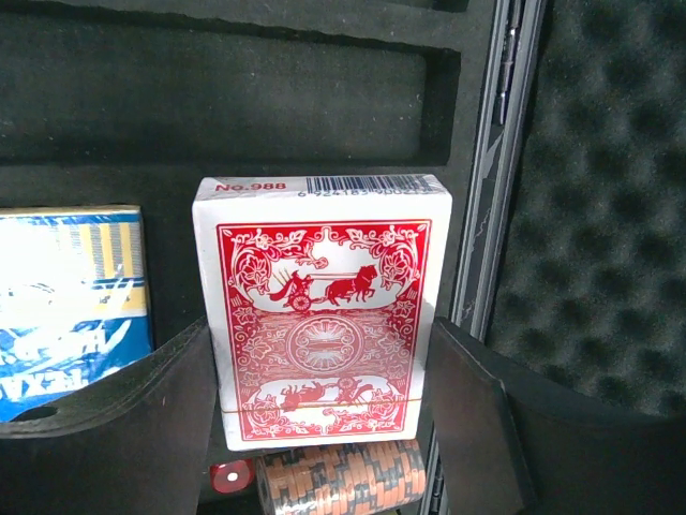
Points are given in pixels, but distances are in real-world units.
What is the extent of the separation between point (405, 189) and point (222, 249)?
0.05 m

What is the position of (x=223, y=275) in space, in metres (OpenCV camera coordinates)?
(-0.030, 0.005, 0.117)

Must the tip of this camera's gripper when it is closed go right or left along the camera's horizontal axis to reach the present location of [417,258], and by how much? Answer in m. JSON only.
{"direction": "right", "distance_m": 0.025}

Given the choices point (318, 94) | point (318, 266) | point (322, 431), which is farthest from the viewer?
point (318, 94)

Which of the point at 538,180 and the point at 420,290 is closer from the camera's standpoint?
the point at 420,290

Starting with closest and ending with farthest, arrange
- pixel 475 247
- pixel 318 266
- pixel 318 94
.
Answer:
pixel 318 266
pixel 318 94
pixel 475 247

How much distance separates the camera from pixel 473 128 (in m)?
0.17

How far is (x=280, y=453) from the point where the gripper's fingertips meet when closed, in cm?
7.3

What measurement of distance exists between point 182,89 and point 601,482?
0.498 feet

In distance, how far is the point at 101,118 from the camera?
5.74 inches

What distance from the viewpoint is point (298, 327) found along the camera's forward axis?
0.419 feet

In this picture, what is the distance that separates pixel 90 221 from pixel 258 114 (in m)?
0.07

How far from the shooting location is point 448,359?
113 mm

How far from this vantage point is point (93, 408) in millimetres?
75

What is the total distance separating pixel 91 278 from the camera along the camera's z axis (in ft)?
0.43

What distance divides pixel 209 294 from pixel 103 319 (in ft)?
0.13

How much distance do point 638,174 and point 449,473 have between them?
138 millimetres

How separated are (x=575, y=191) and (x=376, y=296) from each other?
0.363ft

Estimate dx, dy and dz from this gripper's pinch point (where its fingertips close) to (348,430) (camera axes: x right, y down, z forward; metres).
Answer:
(0.008, 0.036, 0.001)

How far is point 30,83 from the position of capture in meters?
0.14

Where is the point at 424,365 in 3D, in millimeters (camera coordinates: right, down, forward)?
(24, 32, 138)

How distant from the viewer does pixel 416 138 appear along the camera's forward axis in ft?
0.62

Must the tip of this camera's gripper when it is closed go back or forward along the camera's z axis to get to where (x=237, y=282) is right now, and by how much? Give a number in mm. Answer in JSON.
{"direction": "back", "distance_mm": 30}

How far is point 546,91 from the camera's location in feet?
0.59

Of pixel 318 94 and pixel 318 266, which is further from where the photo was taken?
pixel 318 94

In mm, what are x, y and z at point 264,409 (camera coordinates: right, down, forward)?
(-24, 46, 141)
